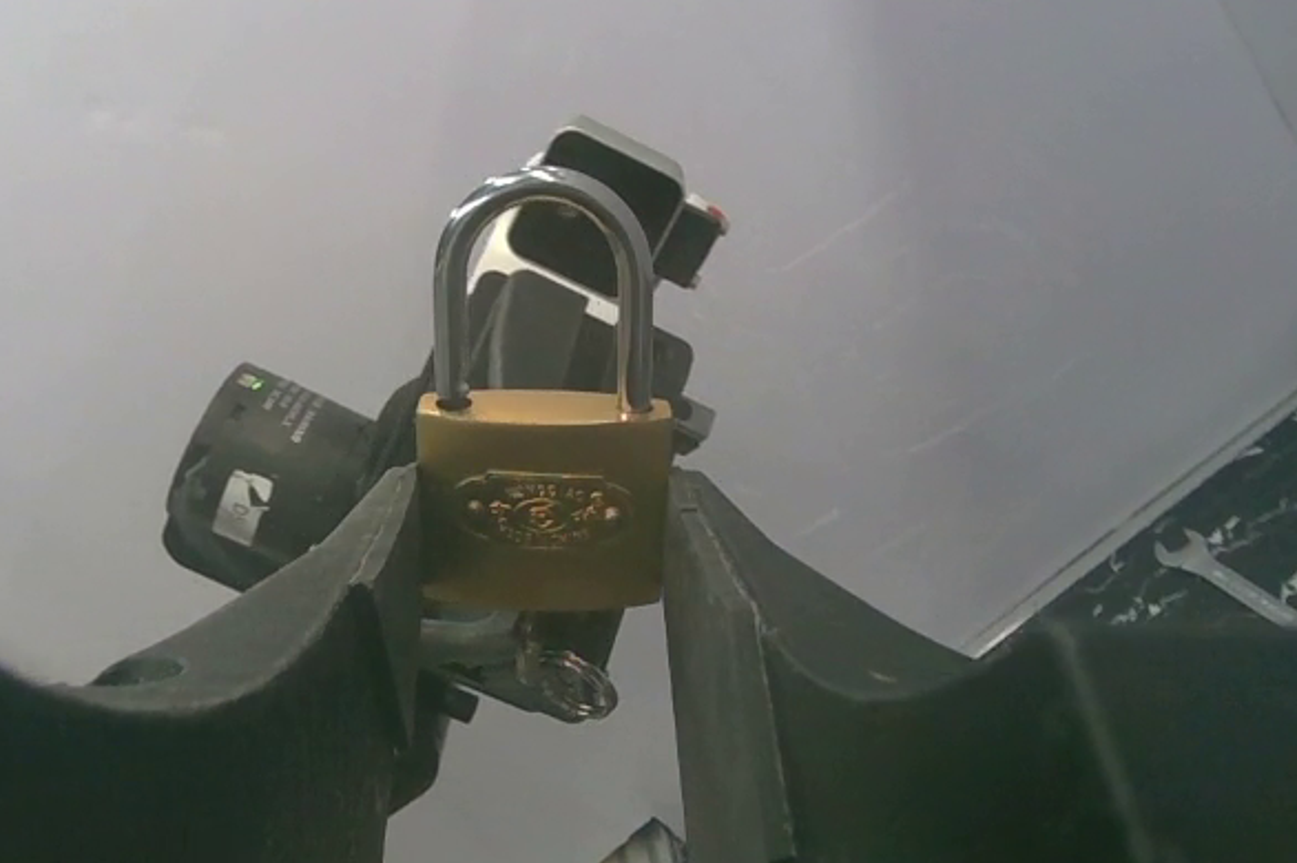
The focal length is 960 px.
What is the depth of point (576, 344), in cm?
24.4
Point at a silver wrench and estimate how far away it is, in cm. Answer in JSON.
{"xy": [1191, 556], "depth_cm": 67.9}
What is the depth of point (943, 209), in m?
0.709
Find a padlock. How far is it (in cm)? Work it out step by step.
Location: (545, 461)
Edges: (544, 167), (544, 609)
Span in the image = 609 - 167 = 442 px
Actual span ≈ 6.3 cm
Depth = focal length * actual span / span in the image = 960 * 6.3 / 442 = 13.7 cm
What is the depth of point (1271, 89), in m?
0.712
